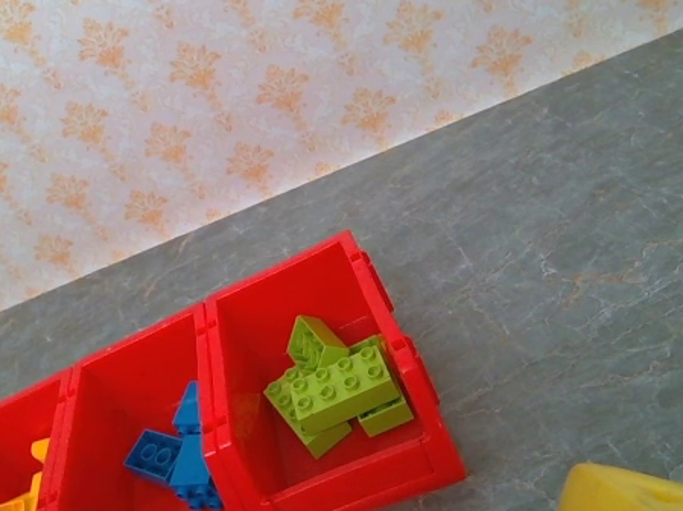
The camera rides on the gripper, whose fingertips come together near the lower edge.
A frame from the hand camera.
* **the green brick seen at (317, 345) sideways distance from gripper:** 4 cm right.
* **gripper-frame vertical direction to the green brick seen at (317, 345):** Down.
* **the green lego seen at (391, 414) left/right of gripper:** Right.
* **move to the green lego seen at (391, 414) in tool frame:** 8 cm right, 17 cm down and 23 cm forward.
